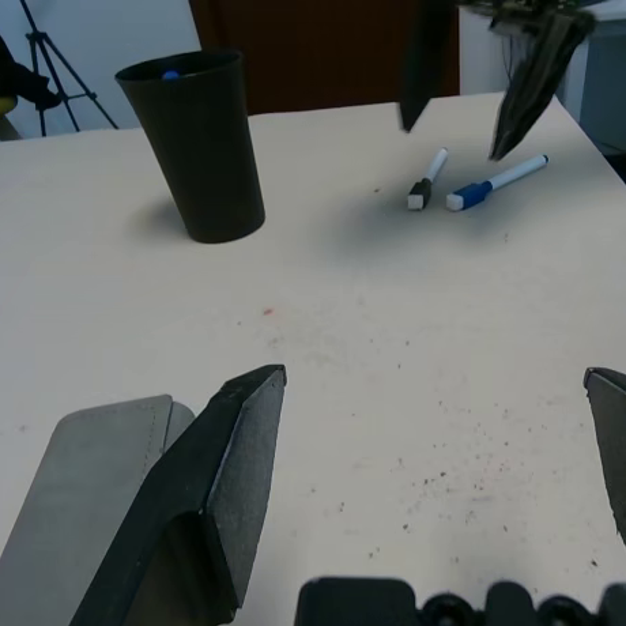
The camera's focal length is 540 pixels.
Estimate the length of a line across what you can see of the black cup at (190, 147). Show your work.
Actual size ≈ 12.9 cm
Edges: (177, 54), (204, 241)
Size in the image = √((204 − 177)² + (241 − 54)²) = 189 px
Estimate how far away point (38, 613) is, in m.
0.158
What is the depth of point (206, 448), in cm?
8.4
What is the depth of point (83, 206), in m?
0.465
